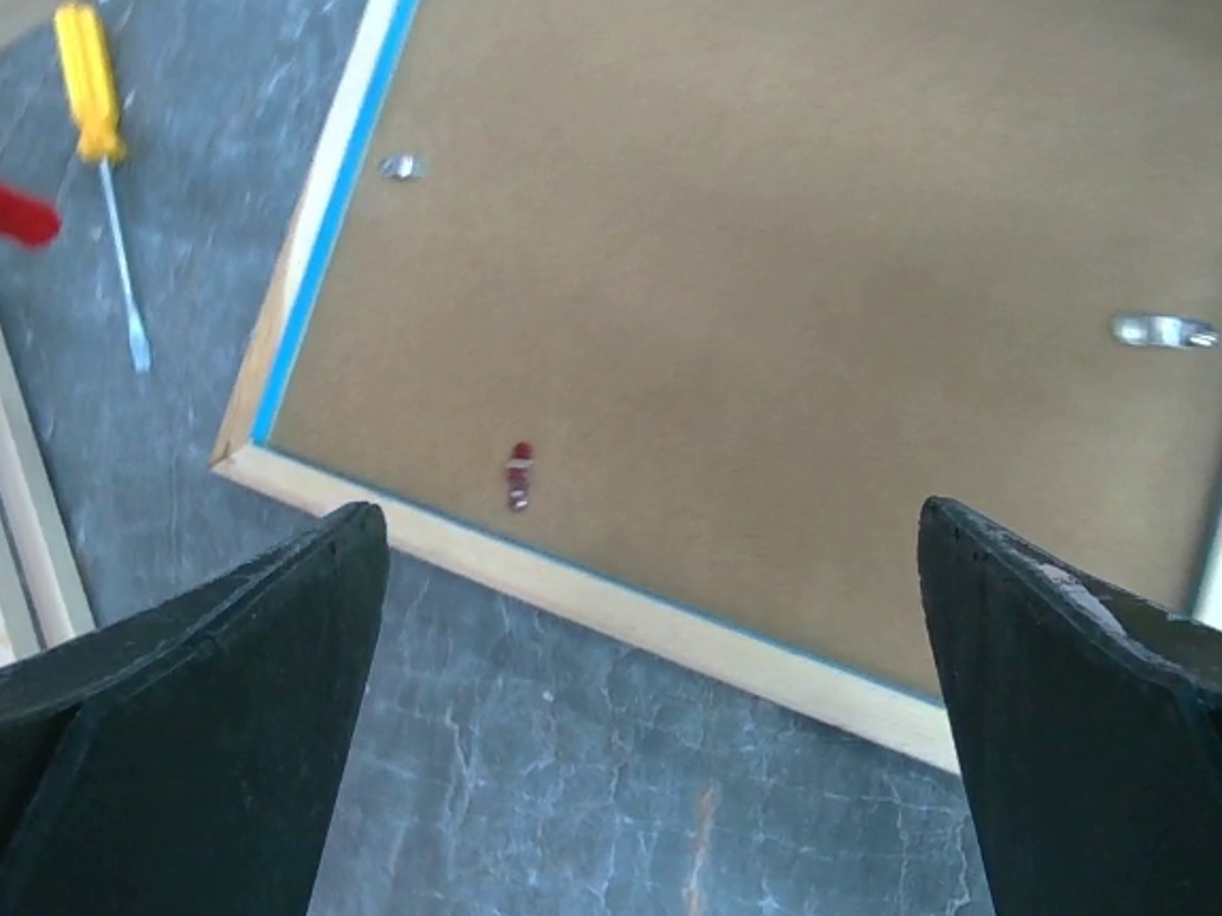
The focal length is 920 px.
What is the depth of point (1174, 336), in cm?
26.8
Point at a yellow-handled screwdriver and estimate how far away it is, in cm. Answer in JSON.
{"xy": [73, 22], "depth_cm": 38.5}
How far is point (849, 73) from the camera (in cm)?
30.5
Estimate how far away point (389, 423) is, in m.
0.343
